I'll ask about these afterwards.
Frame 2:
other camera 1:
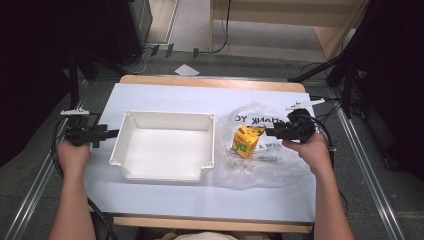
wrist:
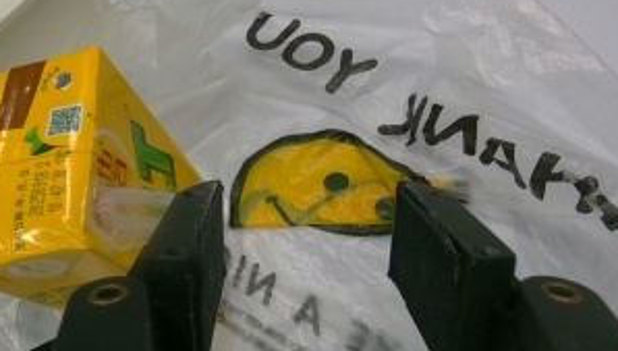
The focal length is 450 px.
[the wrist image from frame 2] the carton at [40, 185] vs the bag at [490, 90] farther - the bag
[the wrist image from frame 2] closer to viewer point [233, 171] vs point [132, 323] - point [132, 323]
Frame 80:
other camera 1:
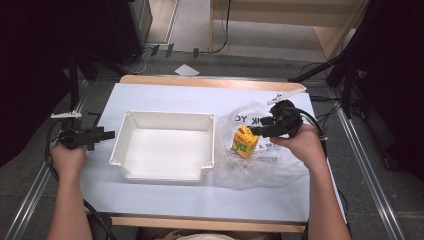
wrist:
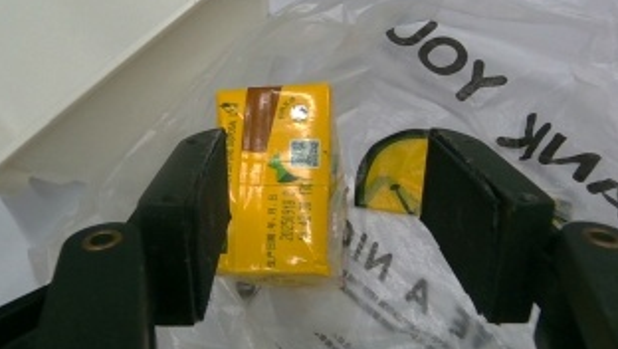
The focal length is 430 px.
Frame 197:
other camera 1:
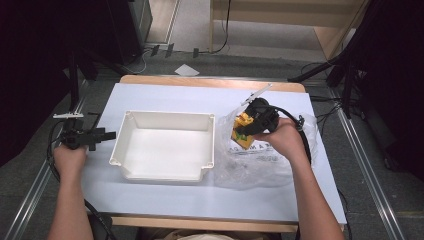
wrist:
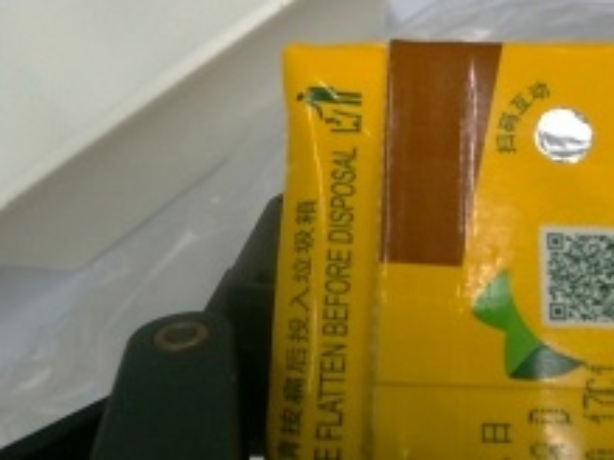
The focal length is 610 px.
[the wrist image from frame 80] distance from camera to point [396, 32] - 26.0 cm
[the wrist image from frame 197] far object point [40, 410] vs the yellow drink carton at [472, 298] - point [40, 410]
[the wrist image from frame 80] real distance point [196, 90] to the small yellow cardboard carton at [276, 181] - 13.6 cm
